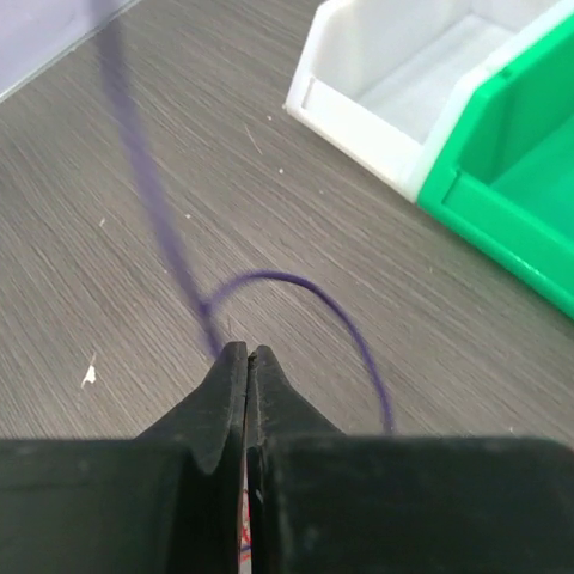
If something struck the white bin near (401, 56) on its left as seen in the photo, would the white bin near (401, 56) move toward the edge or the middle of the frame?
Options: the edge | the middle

the edge

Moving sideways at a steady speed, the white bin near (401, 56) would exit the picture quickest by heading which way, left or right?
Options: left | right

right

